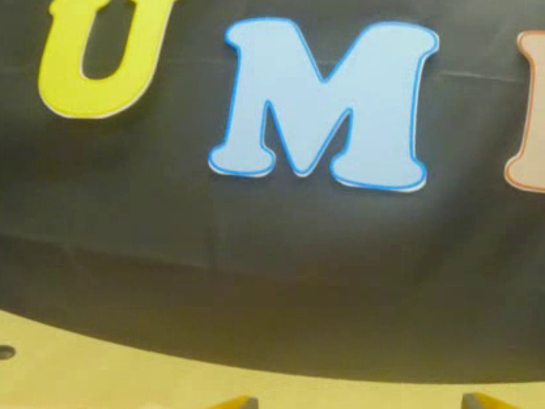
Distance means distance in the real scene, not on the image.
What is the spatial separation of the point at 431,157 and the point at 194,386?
1.756 ft

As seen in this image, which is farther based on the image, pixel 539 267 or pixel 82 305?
pixel 82 305

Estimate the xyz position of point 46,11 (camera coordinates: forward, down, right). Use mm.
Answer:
(682, -447, -494)

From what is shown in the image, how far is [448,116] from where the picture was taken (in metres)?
0.581

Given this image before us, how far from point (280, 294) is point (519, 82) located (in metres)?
0.544

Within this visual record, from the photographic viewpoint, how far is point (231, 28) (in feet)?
2.100

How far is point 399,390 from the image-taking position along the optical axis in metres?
0.576

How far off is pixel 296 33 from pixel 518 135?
0.398 m

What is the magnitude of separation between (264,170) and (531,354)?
0.578 m

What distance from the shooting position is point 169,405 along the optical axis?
0.518 m

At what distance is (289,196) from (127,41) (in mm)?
425

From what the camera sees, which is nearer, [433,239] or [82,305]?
[433,239]

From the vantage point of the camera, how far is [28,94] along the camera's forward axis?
0.695 m

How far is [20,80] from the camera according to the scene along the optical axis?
2.287ft

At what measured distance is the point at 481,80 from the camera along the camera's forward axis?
564 millimetres

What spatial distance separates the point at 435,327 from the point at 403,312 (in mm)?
63

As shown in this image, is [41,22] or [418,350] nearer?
[418,350]

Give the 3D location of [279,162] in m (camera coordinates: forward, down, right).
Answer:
(0.640, -0.073, 0.009)

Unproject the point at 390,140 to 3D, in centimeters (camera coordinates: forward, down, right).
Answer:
(60.3, -11.1, 17.4)

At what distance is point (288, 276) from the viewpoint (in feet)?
2.122

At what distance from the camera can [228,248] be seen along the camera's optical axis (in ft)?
2.163
